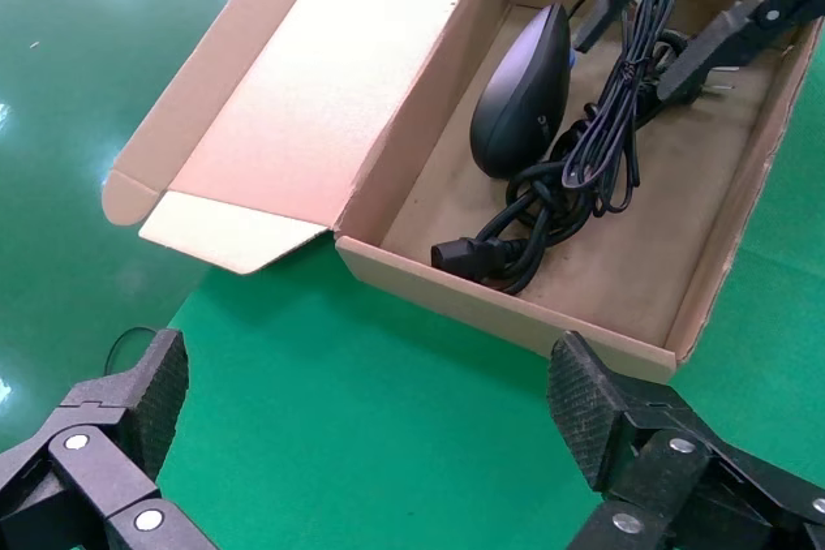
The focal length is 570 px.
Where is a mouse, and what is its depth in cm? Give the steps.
Position in the image: (519, 91)
Edge pixels: (493, 73), (563, 113)
Size in the image = sqrt((563 - 493)^2 + (113 - 73)^2) = 81 px
Physical size: about 4.7 cm
Distance from the camera = focal length * physical size / size in the image = 570 * 4.7 / 81 = 33.1 cm
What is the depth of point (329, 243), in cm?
36.6
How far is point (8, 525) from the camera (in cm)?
9.4
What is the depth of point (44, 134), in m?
0.470
